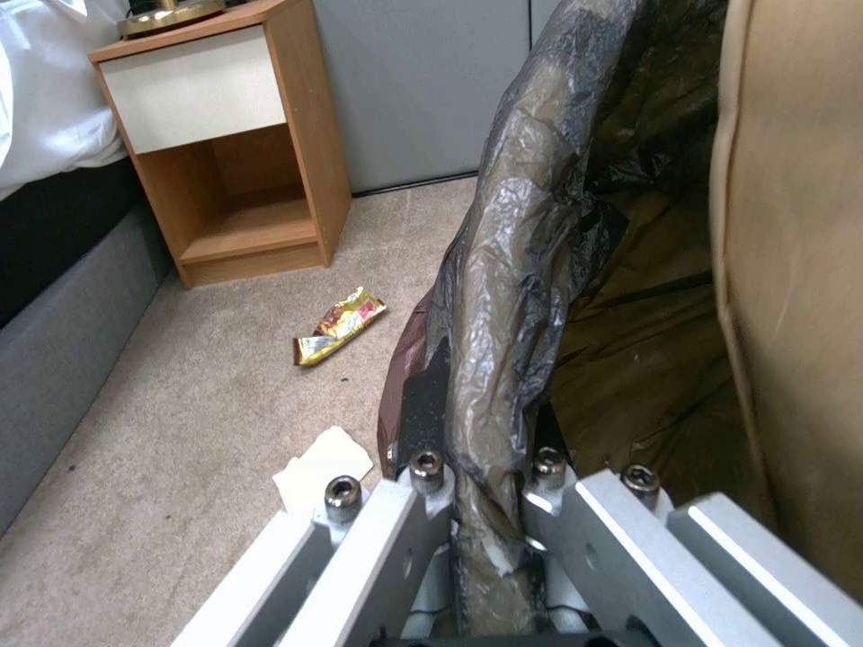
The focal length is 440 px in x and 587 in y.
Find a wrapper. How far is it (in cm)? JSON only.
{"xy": [351, 315], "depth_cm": 85.6}
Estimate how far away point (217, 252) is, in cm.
100.5
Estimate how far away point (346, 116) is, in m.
1.09
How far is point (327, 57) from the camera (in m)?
1.02
